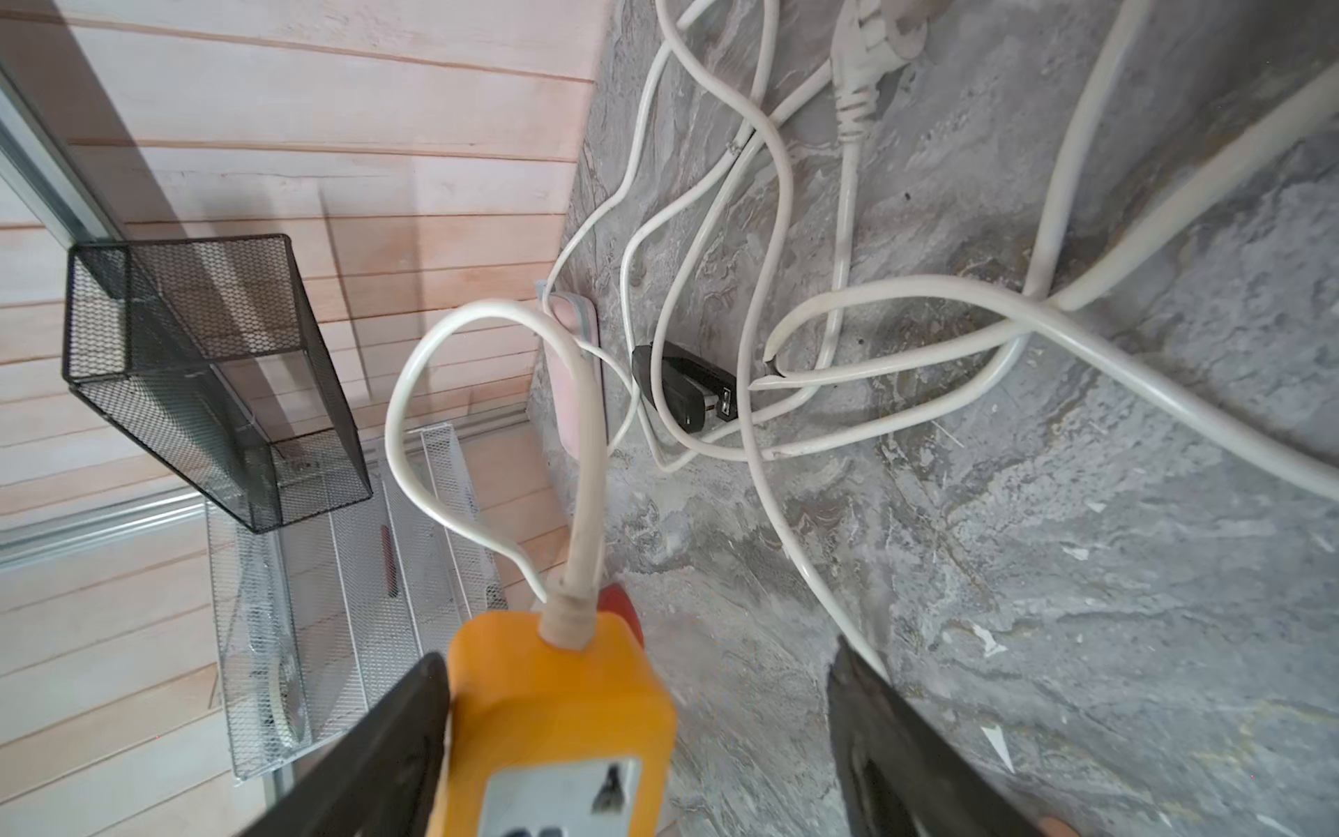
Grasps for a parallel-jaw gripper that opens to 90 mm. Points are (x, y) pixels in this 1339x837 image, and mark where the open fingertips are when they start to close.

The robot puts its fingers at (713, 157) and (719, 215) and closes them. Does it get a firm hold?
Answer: No

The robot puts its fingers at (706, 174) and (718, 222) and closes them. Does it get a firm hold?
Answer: No

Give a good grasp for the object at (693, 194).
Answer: [[674, 185], [686, 228]]

